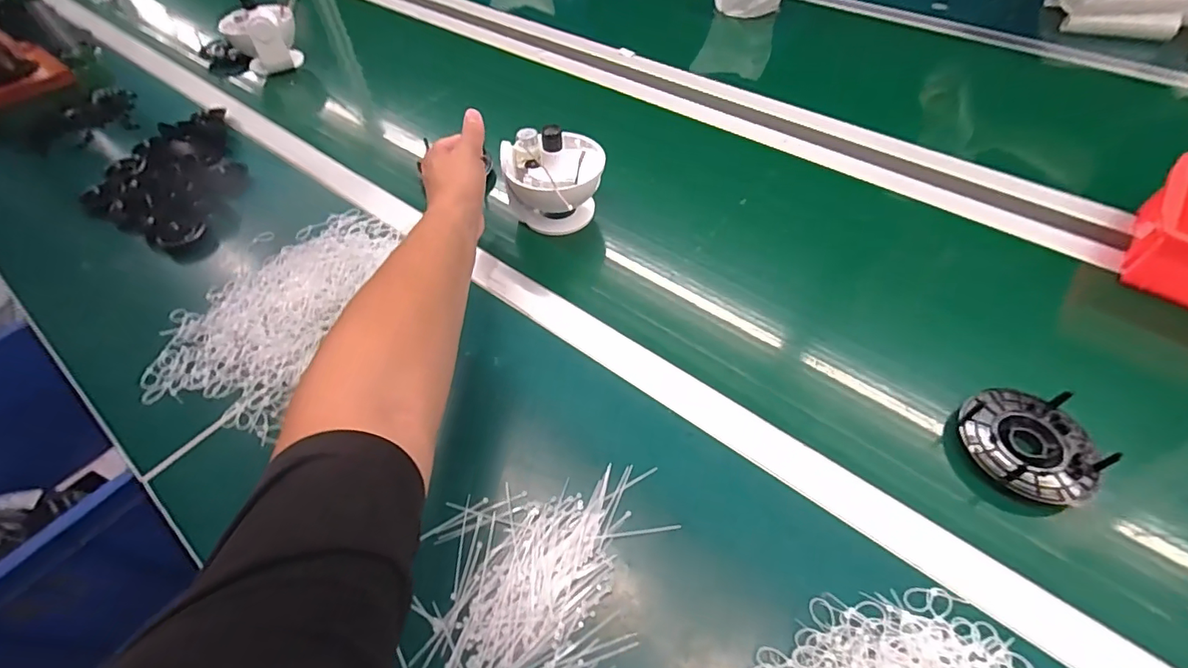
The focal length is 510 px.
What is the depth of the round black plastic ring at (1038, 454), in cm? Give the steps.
Opposite edges: (967, 453), (1121, 453)
True span ≈ 13.3 cm
Span in pixels = 1121 − 967 = 154 px
Distance = focal length × true span ÷ span in pixels = 510 × 13.3 ÷ 154 = 44.0 cm
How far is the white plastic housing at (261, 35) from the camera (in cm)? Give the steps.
Opposite edges: (219, 32), (293, 13)
True span ≈ 13.9 cm
Span in pixels = √((293 − 219)² + (32 − 13)²) = 76 px
Distance = focal length × true span ÷ span in pixels = 510 × 13.9 ÷ 76 = 93.3 cm
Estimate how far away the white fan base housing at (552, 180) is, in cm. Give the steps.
Opposite edges: (552, 125), (552, 236)
True span ≈ 13.7 cm
Span in pixels = 236 − 125 = 111 px
Distance = focal length × true span ÷ span in pixels = 510 × 13.7 ÷ 111 = 62.9 cm
